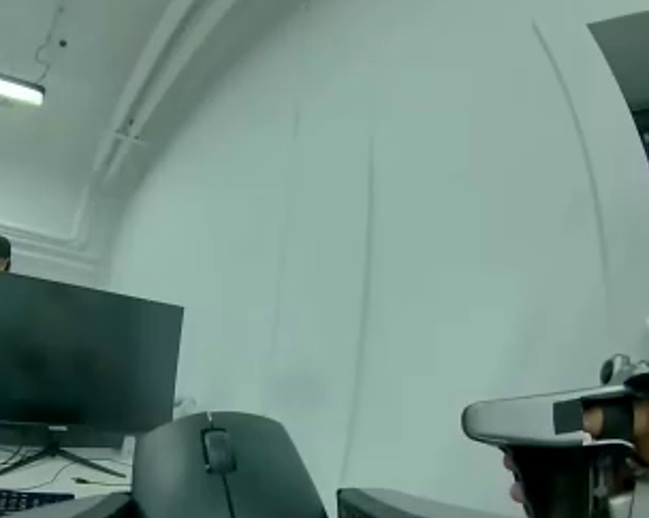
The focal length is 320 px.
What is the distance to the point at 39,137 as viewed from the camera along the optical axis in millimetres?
2382

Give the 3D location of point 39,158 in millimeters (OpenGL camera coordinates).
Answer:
(-2603, 1153, -2371)

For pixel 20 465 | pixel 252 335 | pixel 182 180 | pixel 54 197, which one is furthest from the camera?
pixel 54 197

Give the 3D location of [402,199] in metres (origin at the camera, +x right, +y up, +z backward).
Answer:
(0.182, 0.140, -0.791)

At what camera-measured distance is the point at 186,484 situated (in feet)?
0.236

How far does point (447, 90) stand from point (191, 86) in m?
2.269

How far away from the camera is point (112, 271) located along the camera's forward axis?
111.41 inches

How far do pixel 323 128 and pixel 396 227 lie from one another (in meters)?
0.501

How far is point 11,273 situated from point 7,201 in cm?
273.5

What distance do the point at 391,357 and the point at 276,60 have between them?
1.512m

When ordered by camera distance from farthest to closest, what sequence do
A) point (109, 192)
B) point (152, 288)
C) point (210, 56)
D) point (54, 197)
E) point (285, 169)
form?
point (109, 192), point (54, 197), point (210, 56), point (152, 288), point (285, 169)

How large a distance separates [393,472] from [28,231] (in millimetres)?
3284

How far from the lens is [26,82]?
158.6 cm

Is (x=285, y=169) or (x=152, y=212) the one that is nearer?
(x=285, y=169)

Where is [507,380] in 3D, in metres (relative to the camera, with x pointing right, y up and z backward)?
(0.317, -0.186, -0.512)

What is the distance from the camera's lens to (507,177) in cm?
64.0

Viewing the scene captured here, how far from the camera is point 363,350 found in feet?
2.332

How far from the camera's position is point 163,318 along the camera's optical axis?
75.9cm

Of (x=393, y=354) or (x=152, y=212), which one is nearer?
(x=393, y=354)

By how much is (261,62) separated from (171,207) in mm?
1025

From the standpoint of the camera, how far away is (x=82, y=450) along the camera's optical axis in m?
0.573

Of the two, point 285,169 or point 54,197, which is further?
point 54,197

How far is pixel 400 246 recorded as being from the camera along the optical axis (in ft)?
2.457
